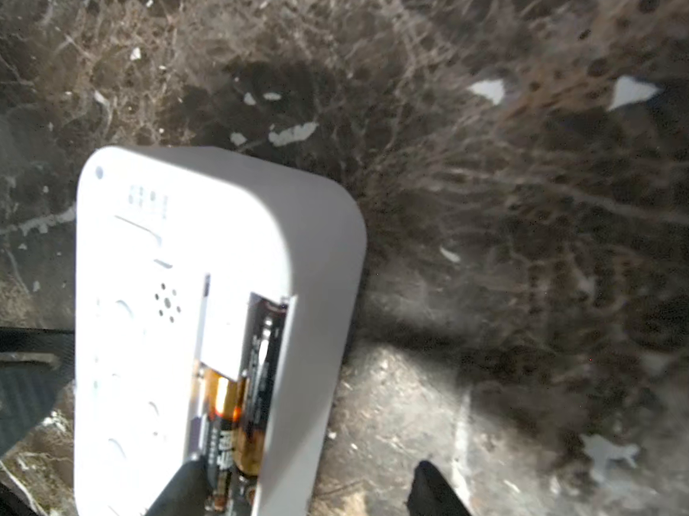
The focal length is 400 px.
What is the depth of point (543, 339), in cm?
10.2
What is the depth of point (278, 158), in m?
0.133
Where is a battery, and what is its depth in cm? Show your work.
Position in the image: (268, 327)
Edges: (242, 472), (271, 302)
Apparent size = sqrt((271 - 242)^2 + (472 - 302)^2) = 172 px
True size: about 4.2 cm
Depth = focal length * true size / apparent size = 400 * 4.2 / 172 = 9.8 cm
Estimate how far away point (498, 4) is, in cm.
9.5
